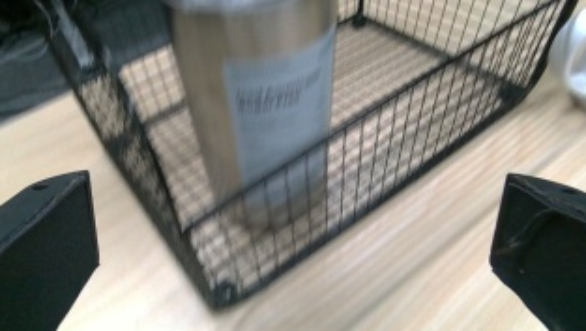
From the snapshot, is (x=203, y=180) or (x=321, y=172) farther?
(x=203, y=180)

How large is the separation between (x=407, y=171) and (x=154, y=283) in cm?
20.3

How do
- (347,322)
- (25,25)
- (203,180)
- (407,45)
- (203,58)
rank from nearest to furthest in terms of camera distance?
(203,58)
(347,322)
(203,180)
(407,45)
(25,25)

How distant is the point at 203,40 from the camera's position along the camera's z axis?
0.174 metres

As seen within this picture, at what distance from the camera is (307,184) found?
25.8cm

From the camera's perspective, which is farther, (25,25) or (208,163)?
(25,25)

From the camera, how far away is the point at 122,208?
313 mm

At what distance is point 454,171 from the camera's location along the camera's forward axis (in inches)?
12.63

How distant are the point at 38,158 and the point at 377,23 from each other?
1.257ft

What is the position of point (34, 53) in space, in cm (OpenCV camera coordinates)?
(-115.7, -50.5, 170.4)

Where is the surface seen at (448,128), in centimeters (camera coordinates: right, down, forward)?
(12.8, -3.1, 34.9)

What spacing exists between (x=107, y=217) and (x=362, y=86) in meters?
0.257

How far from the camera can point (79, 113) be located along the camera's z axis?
1.307 feet

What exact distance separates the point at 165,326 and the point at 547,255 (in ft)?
0.757

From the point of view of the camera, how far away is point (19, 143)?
1.221 feet

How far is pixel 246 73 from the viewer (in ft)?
0.606

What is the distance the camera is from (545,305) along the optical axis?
2.95 inches

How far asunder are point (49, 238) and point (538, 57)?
39.2 centimetres

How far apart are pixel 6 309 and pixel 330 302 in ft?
0.714

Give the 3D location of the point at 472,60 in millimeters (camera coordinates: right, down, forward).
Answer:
(175, -103, 413)

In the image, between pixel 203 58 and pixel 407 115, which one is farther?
pixel 407 115

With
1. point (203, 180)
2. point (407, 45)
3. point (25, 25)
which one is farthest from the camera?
point (25, 25)

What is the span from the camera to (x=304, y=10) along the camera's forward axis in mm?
170
